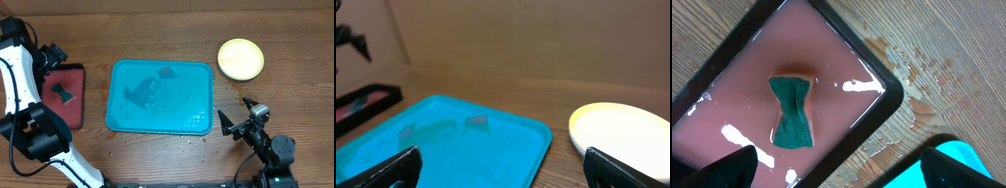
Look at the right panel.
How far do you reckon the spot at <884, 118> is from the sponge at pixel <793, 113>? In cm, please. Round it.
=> Approximately 11 cm
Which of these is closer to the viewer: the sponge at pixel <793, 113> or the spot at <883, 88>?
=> The sponge at pixel <793, 113>
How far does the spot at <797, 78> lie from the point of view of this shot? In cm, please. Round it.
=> Approximately 19 cm
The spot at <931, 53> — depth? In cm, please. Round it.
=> Approximately 24 cm
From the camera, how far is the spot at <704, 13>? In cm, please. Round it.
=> Approximately 19 cm
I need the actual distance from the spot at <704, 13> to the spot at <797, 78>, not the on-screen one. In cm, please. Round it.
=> Approximately 13 cm
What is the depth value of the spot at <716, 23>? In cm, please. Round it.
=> Approximately 19 cm
